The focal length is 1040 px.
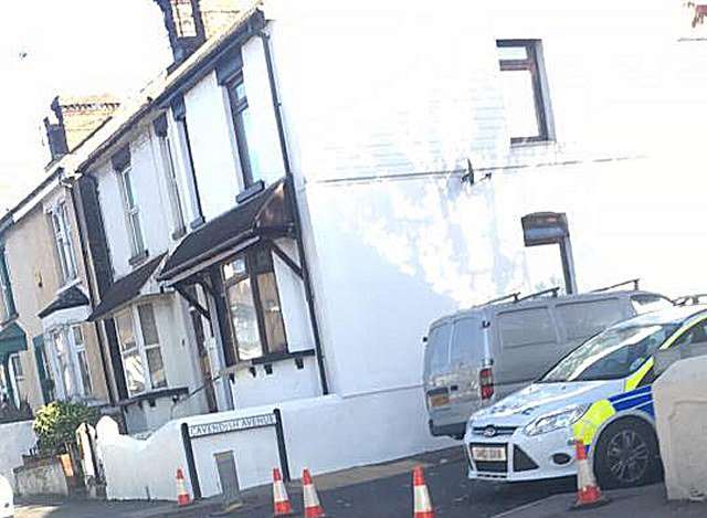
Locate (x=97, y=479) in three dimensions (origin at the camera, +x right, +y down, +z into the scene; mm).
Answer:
(-4732, 4088, 19203)

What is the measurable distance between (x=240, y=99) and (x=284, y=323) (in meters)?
3.93

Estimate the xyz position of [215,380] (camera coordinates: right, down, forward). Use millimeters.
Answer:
(-2669, 2358, 20141)

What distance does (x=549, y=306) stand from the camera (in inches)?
539

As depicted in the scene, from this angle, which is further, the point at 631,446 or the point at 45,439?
the point at 45,439

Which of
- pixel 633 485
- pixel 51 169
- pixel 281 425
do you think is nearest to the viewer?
pixel 633 485

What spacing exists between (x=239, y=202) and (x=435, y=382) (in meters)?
5.83

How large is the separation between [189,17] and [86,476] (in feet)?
31.0

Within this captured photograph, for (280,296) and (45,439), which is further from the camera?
(45,439)

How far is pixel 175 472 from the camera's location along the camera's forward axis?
15602 millimetres

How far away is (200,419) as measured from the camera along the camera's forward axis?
15477 millimetres

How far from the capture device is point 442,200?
692 inches

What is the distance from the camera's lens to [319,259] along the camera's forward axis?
16.3 meters

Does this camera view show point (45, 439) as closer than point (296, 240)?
No

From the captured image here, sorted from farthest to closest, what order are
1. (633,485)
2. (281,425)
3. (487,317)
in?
(281,425) → (487,317) → (633,485)

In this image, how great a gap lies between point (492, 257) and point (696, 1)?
7.93m

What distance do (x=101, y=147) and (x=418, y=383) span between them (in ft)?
33.3

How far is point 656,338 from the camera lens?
414 inches

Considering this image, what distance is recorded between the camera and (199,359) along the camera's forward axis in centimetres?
2170

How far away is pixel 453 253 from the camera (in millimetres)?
17547

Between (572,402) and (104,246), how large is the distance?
55.0 ft

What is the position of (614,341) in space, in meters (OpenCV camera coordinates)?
(2.76, 0.88, 10.98)

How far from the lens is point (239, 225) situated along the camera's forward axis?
657 inches
